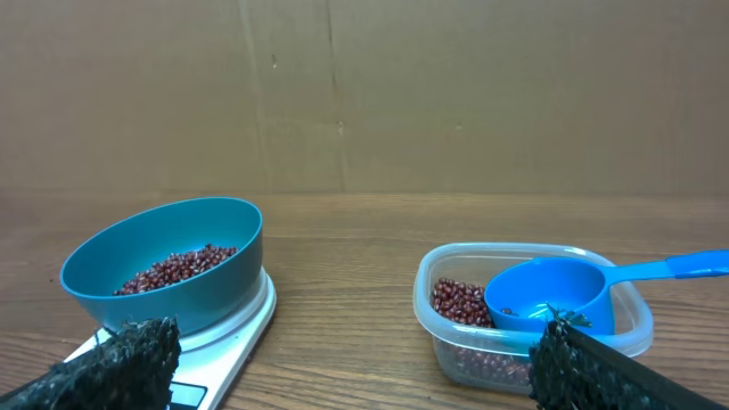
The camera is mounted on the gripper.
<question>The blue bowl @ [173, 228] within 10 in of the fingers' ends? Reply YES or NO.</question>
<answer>NO</answer>
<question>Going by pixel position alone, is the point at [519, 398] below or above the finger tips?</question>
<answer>In the image, the point at [519, 398] is below the finger tips.</answer>
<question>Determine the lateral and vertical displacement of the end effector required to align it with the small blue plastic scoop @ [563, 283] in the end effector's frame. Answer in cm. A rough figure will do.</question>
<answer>The alignment correction needed for the small blue plastic scoop @ [563, 283] in the gripper's own frame is 16 cm to the right and 11 cm down.</answer>
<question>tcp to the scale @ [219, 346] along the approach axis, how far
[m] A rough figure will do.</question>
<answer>0.16 m from the fingertips.</answer>
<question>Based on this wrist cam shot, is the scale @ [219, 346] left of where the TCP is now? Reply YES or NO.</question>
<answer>YES</answer>
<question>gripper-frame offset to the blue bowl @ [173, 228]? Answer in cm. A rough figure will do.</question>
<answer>In the end effector's own frame, reaching the blue bowl @ [173, 228] takes a move of 21 cm to the left, 12 cm down and 28 cm forward.</answer>
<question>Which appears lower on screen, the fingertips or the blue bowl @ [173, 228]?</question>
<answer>The fingertips are lower in the image.</answer>
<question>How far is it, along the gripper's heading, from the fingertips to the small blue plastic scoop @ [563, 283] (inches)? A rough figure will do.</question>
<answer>The small blue plastic scoop @ [563, 283] is 7 in ahead.</answer>
